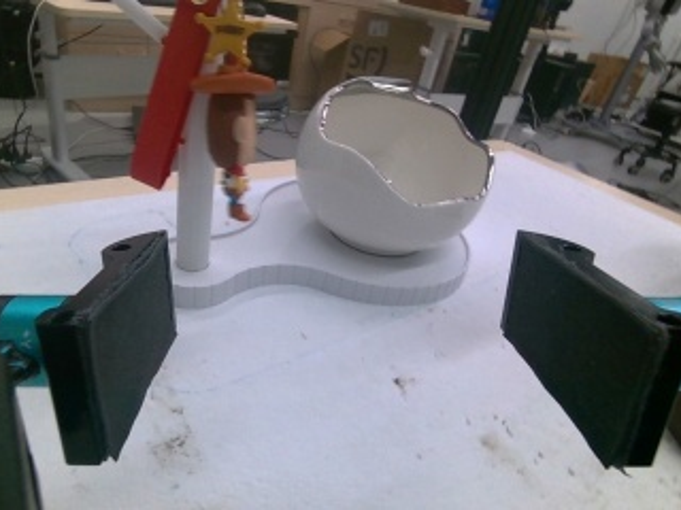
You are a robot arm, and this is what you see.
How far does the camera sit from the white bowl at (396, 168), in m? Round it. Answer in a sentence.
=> The distance between the lens and the white bowl at (396, 168) is 0.4 metres.
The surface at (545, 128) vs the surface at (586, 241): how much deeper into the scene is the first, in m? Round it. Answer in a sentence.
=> Subtracting the depth of the surface at (586, 241) from that of the surface at (545, 128) gives 3.3 metres.
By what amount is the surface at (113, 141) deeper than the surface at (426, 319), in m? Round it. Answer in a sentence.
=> Subtracting the depth of the surface at (426, 319) from that of the surface at (113, 141) gives 1.6 metres.
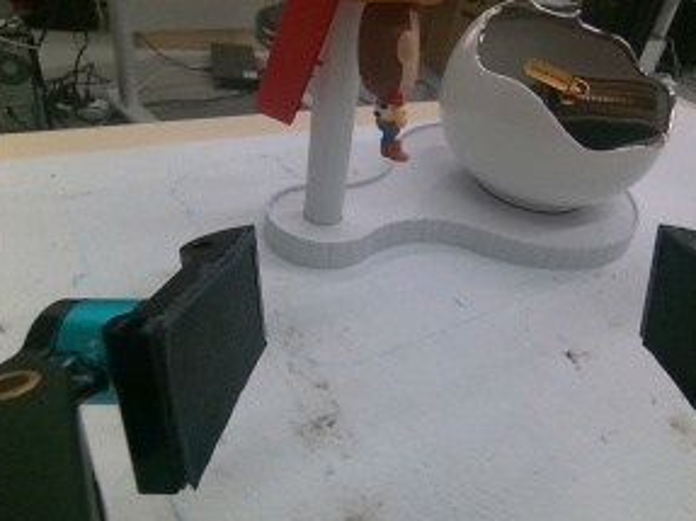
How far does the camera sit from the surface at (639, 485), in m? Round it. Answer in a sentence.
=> The distance between the lens and the surface at (639, 485) is 0.2 metres.
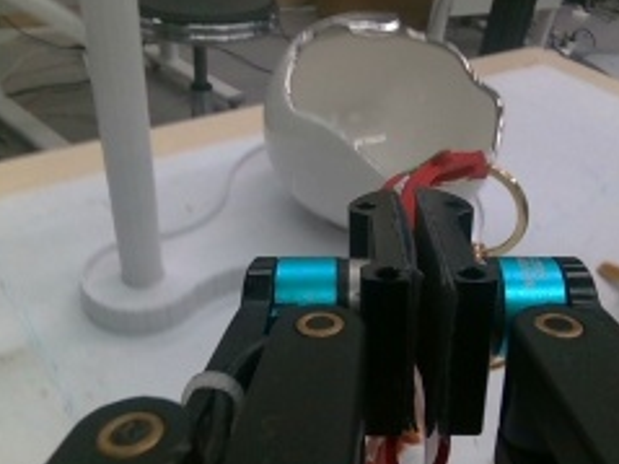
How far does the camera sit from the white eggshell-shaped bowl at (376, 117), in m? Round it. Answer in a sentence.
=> The distance between the lens and the white eggshell-shaped bowl at (376, 117) is 0.4 metres.
